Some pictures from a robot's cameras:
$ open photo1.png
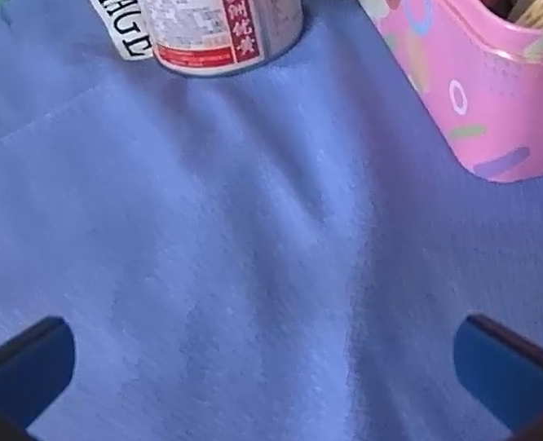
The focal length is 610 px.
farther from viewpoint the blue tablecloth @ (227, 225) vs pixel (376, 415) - The blue tablecloth @ (227, 225).
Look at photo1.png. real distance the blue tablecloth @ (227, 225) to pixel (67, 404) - 3 in.
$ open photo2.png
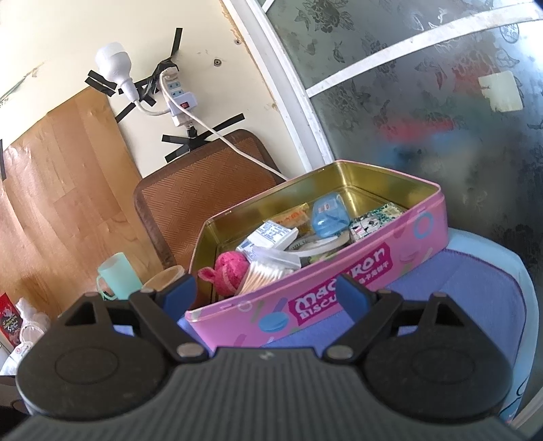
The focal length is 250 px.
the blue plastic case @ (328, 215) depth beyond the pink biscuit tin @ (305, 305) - 4 in.
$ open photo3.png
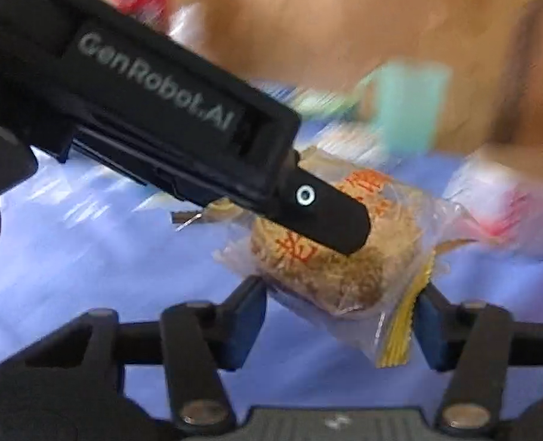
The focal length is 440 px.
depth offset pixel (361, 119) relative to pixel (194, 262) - 12 in.
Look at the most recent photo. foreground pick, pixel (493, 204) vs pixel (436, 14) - Pixel (493, 204).
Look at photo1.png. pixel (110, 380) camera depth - 7 in.
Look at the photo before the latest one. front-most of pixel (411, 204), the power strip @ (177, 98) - Pixel (411, 204).
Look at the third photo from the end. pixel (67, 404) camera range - 7 in.
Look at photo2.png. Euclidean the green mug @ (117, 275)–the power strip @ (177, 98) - 16 in.
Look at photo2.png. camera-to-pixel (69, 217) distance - 20 in.
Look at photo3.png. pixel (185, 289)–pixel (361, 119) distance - 16 in.
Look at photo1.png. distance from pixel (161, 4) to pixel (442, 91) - 5 in.
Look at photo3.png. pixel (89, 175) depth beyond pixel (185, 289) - 5 in.
